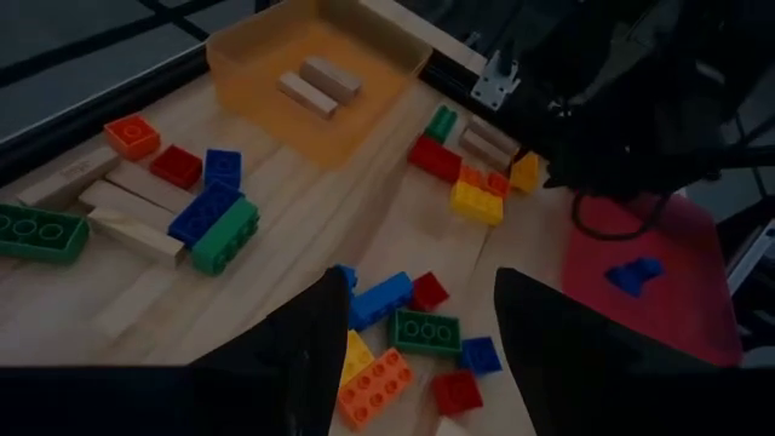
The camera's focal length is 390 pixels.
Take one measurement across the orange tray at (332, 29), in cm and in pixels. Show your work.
Actual size ≈ 20.4 cm
Edges: (240, 23), (384, 111)
Size in the image = sqrt((384 - 240)^2 + (111 - 23)^2) = 169 px
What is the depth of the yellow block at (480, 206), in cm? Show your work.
Actual size ≈ 6.8 cm
Edges: (451, 194), (503, 215)
Size in the image = sqrt((503 - 451)^2 + (215 - 194)^2) = 56 px
Depth = focal length * actual size / size in the image = 390 * 6.8 / 56 = 47.4 cm
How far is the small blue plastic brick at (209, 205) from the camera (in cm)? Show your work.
Actual size ≈ 6.6 cm
Edges: (177, 239), (229, 186)
Size in the image = sqrt((229 - 177)^2 + (239 - 186)^2) = 74 px
Depth = focal length * actual size / size in the image = 390 * 6.6 / 74 = 34.8 cm
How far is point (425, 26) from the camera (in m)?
0.721
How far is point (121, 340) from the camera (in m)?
0.284
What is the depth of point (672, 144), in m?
0.328
